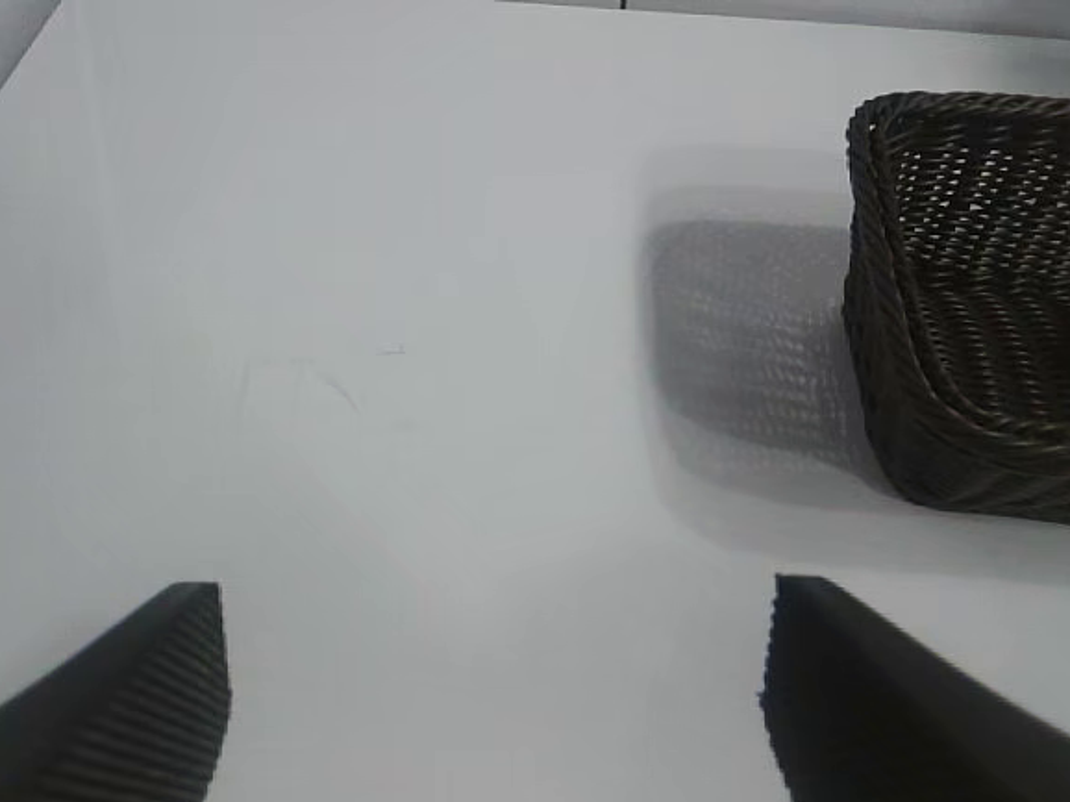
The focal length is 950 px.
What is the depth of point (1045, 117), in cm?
43.3
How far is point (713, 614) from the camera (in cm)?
38.4
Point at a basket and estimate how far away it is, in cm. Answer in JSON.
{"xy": [965, 288], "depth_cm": 49.4}
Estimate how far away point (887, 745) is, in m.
0.09
